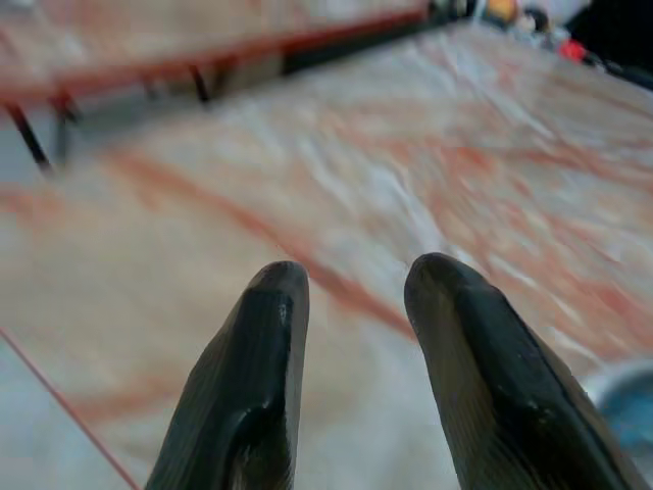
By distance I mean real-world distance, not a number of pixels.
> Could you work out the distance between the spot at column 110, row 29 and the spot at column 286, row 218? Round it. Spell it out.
Thirteen inches.
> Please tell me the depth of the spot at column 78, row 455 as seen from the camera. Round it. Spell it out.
Six inches.
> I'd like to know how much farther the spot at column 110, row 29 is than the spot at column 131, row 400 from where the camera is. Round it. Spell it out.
Ten inches.
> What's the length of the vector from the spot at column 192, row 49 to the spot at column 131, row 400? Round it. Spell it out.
Fifteen inches.
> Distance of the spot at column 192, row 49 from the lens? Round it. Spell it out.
Eighteen inches.
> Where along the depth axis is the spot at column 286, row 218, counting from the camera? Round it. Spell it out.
Eleven inches.
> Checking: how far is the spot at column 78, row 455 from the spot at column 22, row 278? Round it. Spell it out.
Four inches.
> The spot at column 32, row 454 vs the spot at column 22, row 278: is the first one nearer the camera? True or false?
True.
